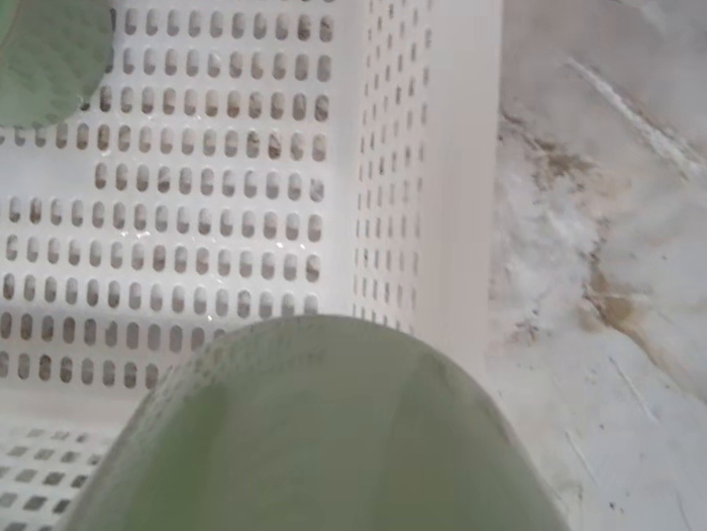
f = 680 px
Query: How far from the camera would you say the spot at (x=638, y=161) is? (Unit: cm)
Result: I'd say 28.8 cm.
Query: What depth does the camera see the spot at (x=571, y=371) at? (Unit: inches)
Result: Maybe 11.4 in.
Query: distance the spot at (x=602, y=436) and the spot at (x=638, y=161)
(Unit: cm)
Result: Estimated: 10.7 cm.
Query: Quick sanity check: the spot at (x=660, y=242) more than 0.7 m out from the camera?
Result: Nope.
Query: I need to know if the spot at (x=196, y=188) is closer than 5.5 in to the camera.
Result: Nope.
